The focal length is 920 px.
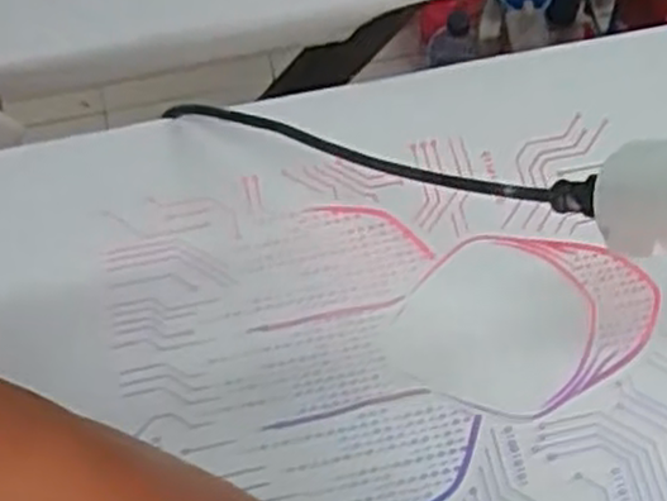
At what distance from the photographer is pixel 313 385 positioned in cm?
55.1

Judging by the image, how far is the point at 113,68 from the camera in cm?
72.1

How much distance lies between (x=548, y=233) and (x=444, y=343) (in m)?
0.105

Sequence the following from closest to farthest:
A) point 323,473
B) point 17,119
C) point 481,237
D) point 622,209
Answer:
point 622,209 < point 323,473 < point 481,237 < point 17,119

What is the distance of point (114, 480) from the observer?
0.295 m

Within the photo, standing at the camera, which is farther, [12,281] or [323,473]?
[12,281]

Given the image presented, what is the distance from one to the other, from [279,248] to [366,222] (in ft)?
0.194

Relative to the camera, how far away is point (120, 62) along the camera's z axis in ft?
2.344

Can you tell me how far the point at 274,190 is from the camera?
0.621 m

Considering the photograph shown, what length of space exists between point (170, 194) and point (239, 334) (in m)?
0.116

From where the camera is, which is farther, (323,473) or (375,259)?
(375,259)

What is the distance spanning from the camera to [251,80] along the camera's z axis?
0.749 meters

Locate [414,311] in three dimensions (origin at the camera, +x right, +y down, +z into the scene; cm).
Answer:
(5.1, 3.9, 57.3)

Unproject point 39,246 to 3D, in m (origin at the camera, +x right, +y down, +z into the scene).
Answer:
(-0.186, -0.001, 0.611)

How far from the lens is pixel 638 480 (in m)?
0.508

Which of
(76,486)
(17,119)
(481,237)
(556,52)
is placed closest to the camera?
(76,486)

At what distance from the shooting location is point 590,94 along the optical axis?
63.8 cm

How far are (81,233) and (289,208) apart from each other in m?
0.134

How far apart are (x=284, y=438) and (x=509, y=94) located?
0.285m

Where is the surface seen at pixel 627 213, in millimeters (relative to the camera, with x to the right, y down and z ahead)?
(117, -15, 363)

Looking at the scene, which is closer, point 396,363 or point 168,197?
point 396,363

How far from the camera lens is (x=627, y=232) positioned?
369mm

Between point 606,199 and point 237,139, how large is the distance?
0.320m
